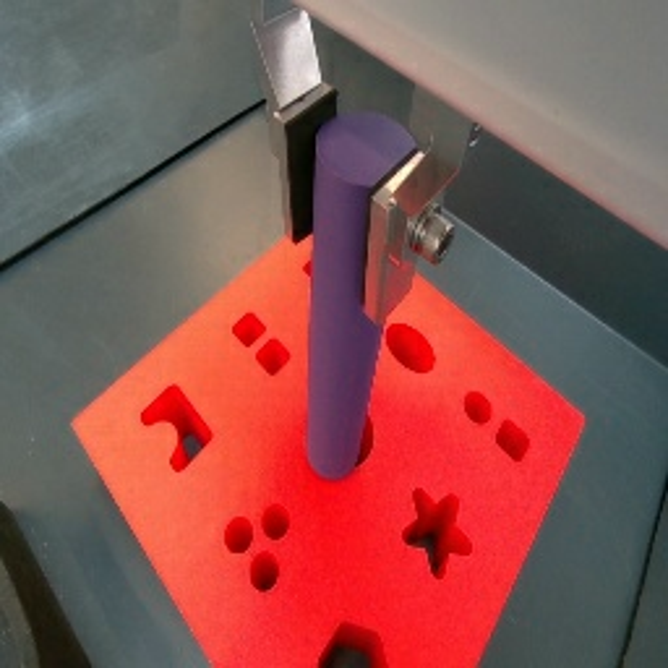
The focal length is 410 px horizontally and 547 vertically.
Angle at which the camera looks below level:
52°
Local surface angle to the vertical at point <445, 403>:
89°
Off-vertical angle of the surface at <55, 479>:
90°
